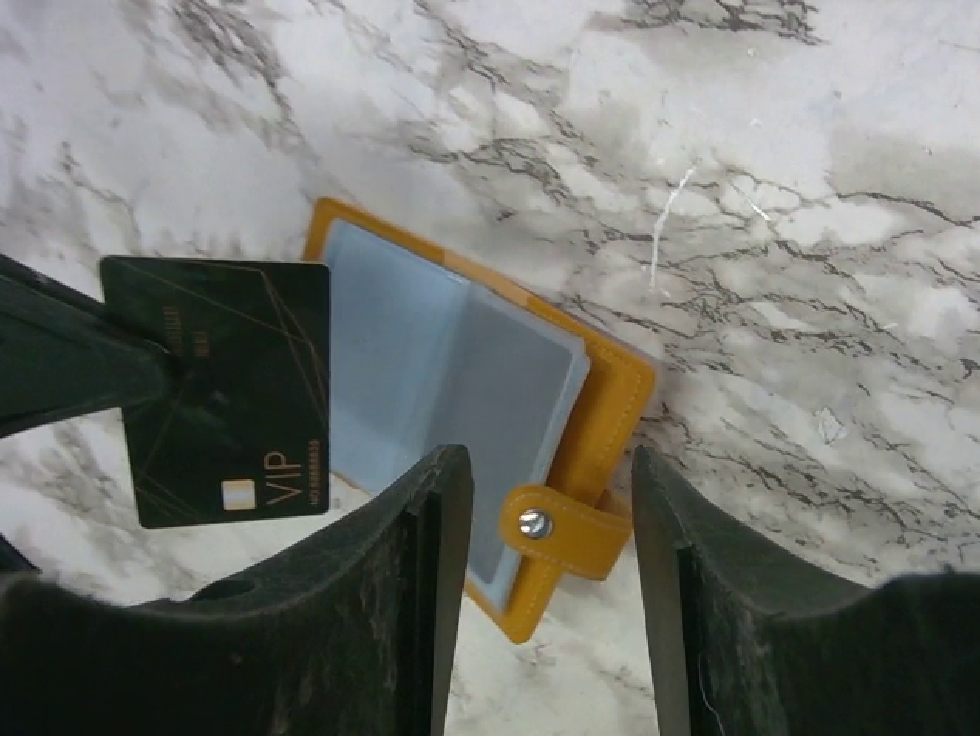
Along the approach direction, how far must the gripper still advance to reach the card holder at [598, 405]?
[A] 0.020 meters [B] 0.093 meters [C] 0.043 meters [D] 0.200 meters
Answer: C
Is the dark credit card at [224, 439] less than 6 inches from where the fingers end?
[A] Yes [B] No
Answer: A
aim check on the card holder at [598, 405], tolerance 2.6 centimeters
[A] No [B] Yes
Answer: A
